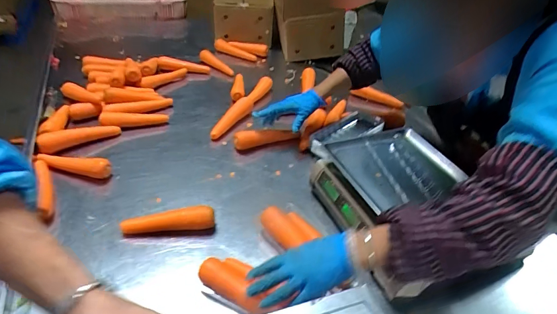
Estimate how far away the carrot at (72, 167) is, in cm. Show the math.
Endpoints: (34, 158), (111, 164)
Physical span ≈ 17.2 cm
Span in pixels = √((111 − 34)² + (164 − 158)²) = 77 px
Focal length ≈ 370 px
Distance = focal length × physical span / span in pixels = 370 × 17.2 / 77 = 82.6 cm
